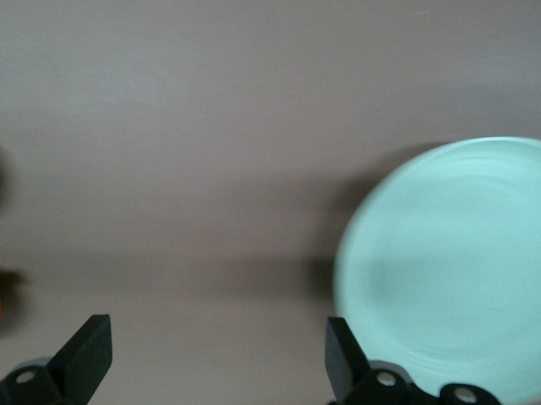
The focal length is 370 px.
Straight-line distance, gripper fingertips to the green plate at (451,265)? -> About 0.233 meters straight-line.
